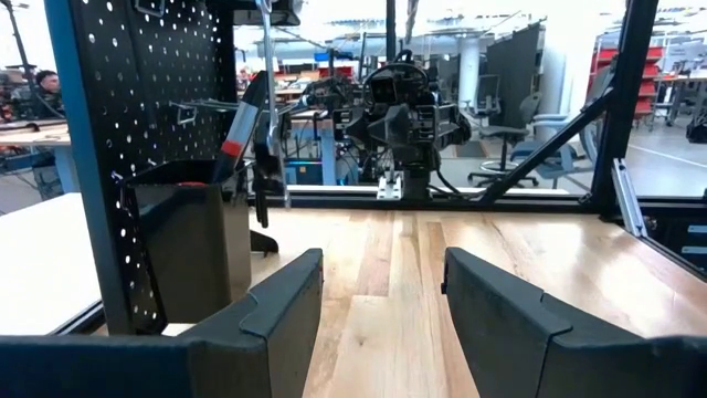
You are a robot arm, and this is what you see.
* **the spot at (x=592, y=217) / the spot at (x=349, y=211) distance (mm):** 474
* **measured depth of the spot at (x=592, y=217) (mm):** 682
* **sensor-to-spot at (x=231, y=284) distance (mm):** 327
